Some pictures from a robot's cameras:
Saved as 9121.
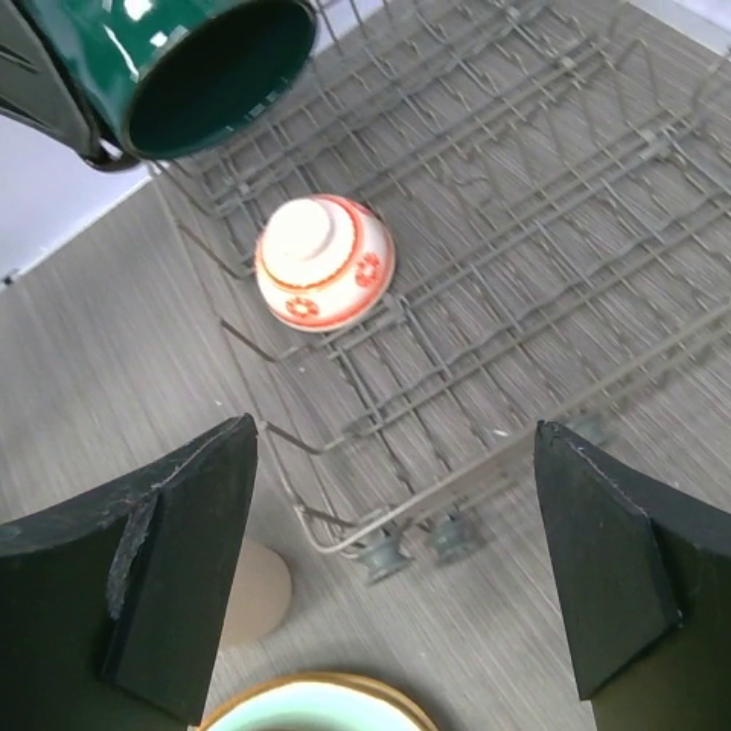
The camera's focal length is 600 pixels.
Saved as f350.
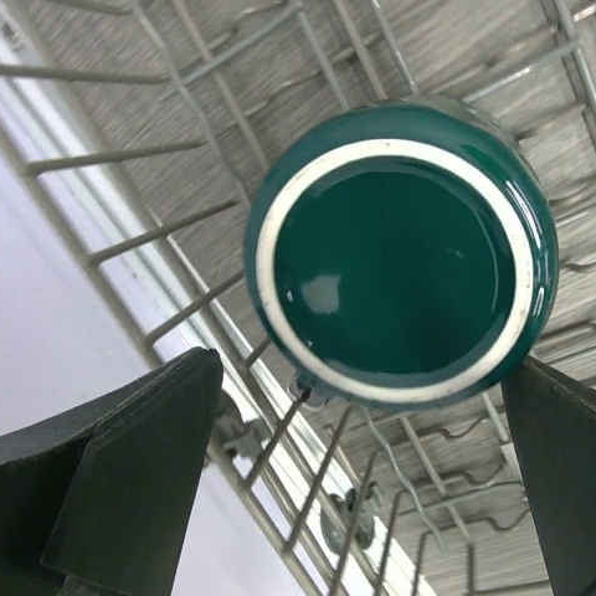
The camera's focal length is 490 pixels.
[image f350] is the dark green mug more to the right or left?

right

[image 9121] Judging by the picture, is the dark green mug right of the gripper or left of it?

left

